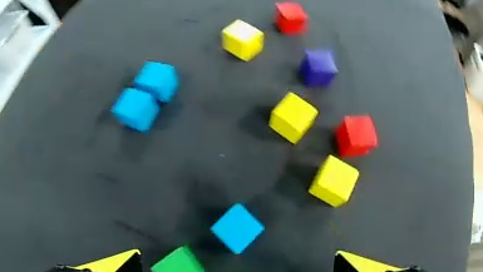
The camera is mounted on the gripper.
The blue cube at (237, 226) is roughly 0.031 meters across.
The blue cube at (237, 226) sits 0.201 meters from the camera.
